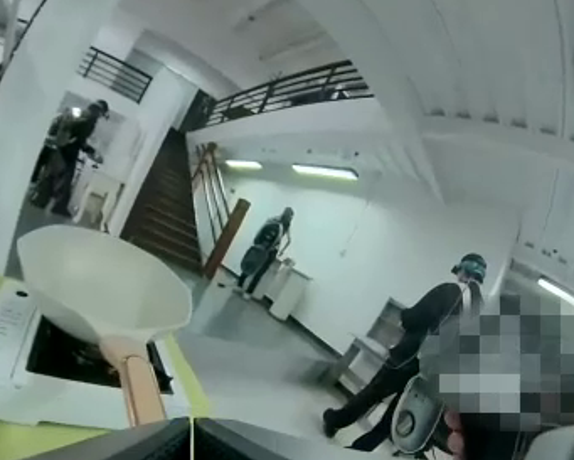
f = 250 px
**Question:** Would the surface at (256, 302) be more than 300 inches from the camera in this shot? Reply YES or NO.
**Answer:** NO

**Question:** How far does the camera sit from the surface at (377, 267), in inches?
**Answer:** Looks like 134 inches.

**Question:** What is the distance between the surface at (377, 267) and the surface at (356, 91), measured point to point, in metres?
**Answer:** That's roughly 2.31 metres.

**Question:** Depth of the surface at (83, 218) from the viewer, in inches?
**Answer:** Around 110 inches.

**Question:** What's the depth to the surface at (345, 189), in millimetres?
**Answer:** Looks like 4155 millimetres.

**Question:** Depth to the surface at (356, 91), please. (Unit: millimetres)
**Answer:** Close to 3580 millimetres.

